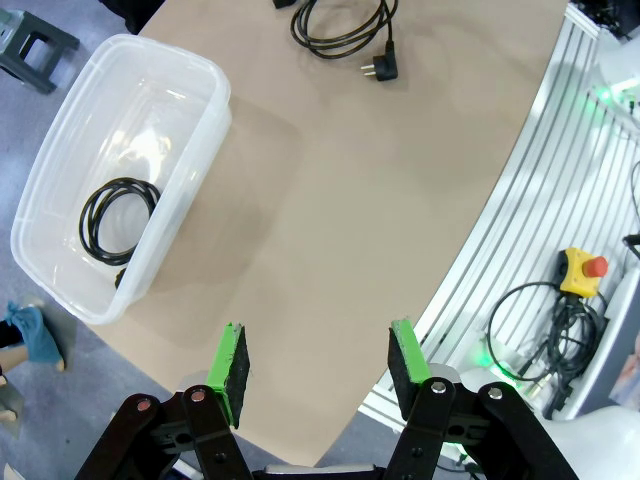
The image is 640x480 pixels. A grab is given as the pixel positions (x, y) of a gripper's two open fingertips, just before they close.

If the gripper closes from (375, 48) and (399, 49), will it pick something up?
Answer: Yes

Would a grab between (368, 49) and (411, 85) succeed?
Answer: Yes

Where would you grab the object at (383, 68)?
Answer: [[379, 41], [399, 83]]

